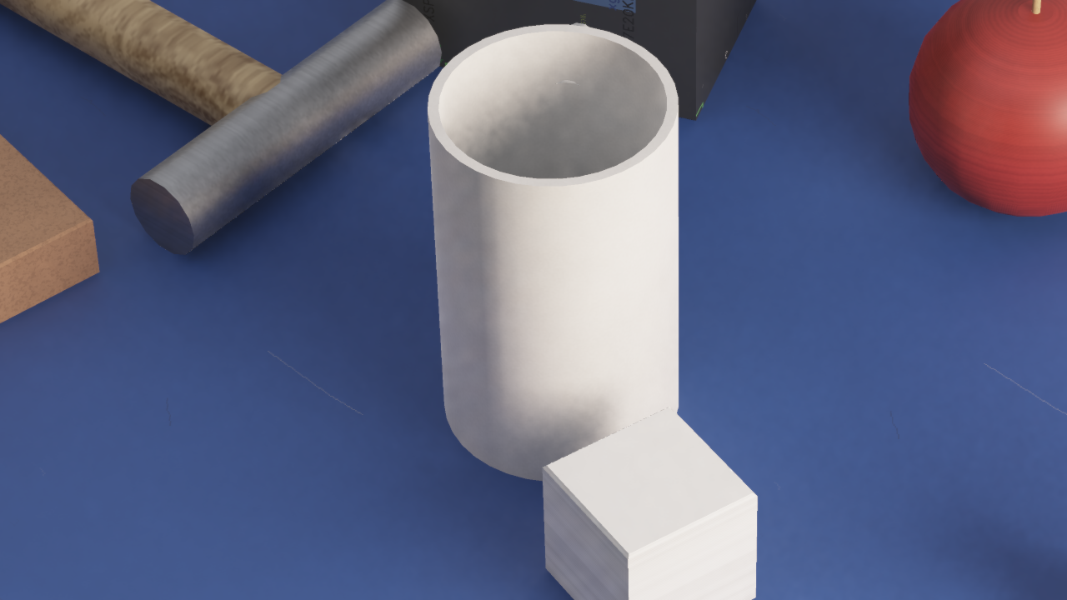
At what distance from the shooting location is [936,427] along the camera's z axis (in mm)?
1174

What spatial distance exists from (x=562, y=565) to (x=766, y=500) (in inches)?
2.63

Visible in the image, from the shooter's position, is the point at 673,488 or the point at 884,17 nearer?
the point at 673,488

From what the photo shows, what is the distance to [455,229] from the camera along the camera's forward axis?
3.658 ft

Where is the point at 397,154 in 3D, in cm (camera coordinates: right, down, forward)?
(-4.2, -4.5, 126.7)

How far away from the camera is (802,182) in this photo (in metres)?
1.25

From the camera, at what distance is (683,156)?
126.3 cm

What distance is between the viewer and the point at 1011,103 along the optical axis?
3.916 feet

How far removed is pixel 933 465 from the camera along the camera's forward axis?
1.16 m

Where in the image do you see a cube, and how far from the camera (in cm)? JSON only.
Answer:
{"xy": [649, 518], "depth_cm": 109.3}

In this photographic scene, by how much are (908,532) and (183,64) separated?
280 mm

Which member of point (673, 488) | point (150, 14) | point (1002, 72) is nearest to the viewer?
point (673, 488)

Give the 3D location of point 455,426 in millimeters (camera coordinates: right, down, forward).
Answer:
(-22, 36, 1173)

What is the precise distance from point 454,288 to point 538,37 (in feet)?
0.24

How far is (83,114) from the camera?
1.28 metres

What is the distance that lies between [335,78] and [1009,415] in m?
0.23

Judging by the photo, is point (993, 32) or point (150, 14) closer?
point (993, 32)

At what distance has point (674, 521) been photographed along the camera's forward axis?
1.09 metres

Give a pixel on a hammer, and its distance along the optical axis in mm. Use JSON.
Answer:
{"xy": [240, 100], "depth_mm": 1254}
